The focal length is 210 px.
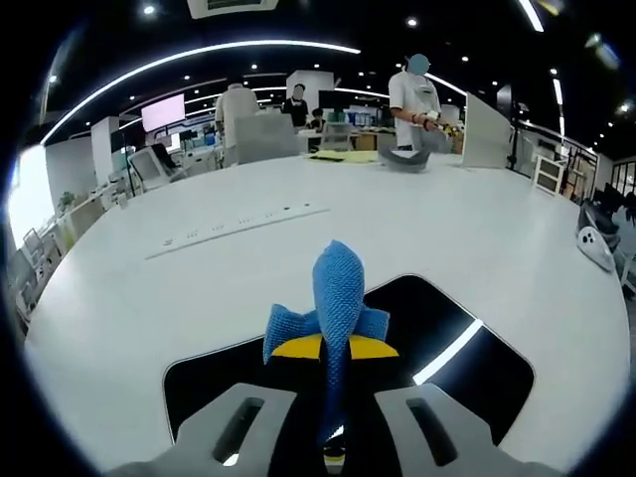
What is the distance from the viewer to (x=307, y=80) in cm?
441.7

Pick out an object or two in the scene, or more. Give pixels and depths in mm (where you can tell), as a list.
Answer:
- dark rounded rectangular mirror [487,374]
- blue woven cleaning cloth [338,298]: 106 mm

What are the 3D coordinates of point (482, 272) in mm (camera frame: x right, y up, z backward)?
(168, -32, -185)

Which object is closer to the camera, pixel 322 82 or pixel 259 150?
pixel 259 150

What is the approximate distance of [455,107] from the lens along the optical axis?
4350mm

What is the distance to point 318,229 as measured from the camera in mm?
272

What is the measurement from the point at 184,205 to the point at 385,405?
51.0 cm

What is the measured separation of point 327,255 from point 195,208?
375 millimetres

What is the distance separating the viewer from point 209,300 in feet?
0.54

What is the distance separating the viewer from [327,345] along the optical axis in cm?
9.2

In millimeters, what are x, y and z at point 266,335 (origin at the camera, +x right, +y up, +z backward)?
(-35, -50, -105)

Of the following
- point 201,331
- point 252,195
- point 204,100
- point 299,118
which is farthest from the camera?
point 204,100

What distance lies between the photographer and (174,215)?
13.60 inches

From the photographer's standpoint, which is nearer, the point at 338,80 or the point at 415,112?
the point at 415,112

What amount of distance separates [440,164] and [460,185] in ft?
1.16

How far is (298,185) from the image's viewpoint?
0.45 meters

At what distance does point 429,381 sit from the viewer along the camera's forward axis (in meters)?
0.10

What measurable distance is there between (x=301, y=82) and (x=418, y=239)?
606.7 centimetres
